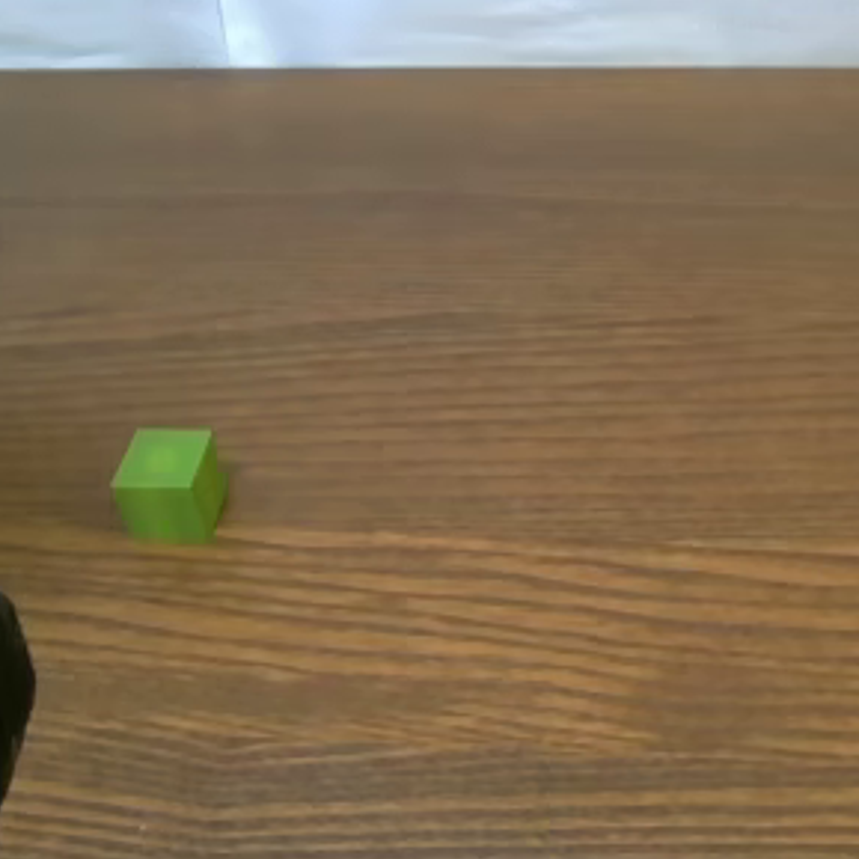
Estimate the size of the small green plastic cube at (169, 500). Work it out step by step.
Real size ≈ 3.7 cm
Opposite edges: (169, 429), (169, 539)
Apparent size = 539 - 429 = 110 px
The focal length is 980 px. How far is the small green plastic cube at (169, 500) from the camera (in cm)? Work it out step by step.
Depth = focal length * real size / apparent size = 980 * 3.7 / 110 = 33.0 cm
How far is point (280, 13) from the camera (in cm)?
62.0
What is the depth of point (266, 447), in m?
0.36
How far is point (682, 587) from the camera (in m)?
0.30
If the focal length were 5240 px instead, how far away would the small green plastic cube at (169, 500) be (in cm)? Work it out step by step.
Depth = focal length * real size / apparent size = 5240 * 3.7 / 110 = 176.3 cm
